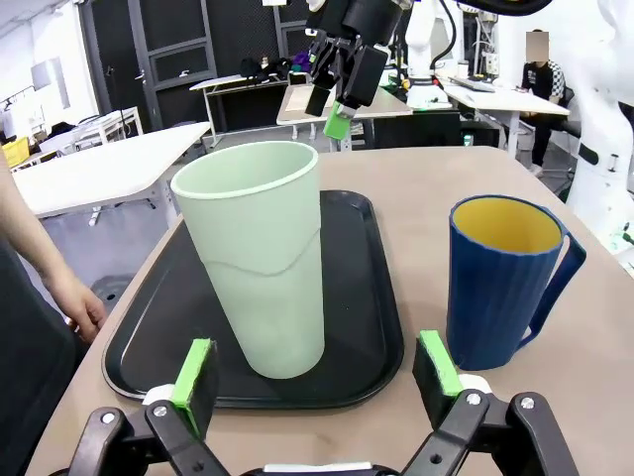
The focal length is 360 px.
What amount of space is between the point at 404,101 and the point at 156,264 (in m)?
1.611

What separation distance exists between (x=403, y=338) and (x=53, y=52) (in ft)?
19.613

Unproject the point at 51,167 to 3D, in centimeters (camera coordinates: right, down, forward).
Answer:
(-101.9, -29.8, 109.0)

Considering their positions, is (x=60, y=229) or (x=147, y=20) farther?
(x=147, y=20)

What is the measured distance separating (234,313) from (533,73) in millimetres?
3541

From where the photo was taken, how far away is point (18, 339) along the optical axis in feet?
0.823

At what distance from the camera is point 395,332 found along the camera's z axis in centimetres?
27.4

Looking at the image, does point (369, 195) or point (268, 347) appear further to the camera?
point (369, 195)

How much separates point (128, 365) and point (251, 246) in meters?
0.197

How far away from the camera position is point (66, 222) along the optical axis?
9.288ft

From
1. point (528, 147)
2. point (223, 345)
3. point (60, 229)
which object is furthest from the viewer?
point (528, 147)

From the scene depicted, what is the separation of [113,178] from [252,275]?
2.524 feet

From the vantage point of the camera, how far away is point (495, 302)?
200 millimetres

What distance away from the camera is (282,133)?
152.20 inches

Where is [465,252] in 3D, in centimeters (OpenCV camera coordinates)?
(8.7, 0.5, 19.8)

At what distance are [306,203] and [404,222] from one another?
0.904 ft

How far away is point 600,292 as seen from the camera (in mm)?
283

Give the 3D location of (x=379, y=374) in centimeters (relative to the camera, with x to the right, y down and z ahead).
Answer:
(4.7, 9.6, 25.2)

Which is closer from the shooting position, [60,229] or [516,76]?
[60,229]

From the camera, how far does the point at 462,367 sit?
25.3 centimetres

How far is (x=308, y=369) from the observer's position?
26.3 centimetres

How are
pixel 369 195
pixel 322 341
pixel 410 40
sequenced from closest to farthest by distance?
pixel 322 341
pixel 369 195
pixel 410 40

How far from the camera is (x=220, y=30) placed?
3.908 m
